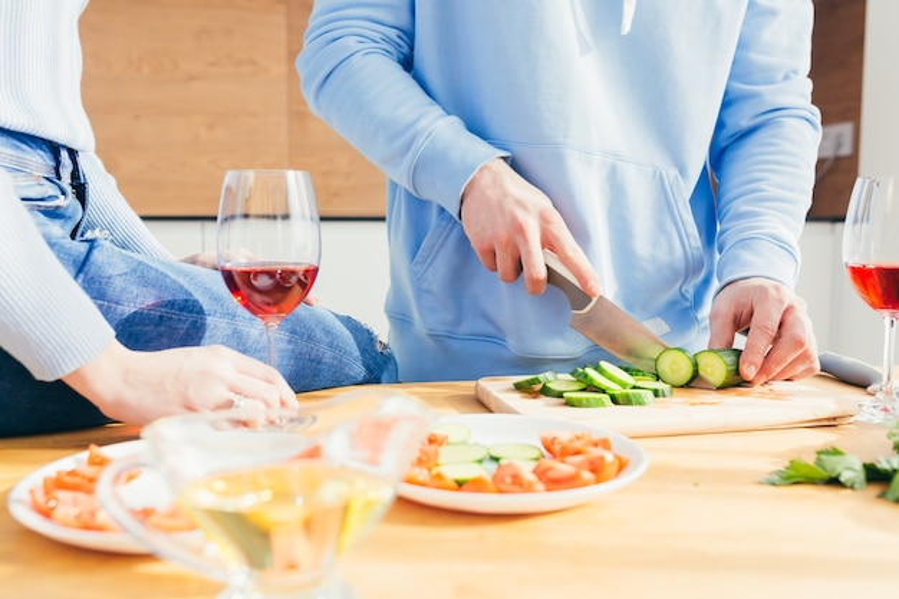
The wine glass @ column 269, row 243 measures 0.1 m across.
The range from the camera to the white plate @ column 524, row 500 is 1.1 m.
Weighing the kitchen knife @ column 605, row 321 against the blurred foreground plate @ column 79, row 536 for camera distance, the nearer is the blurred foreground plate.
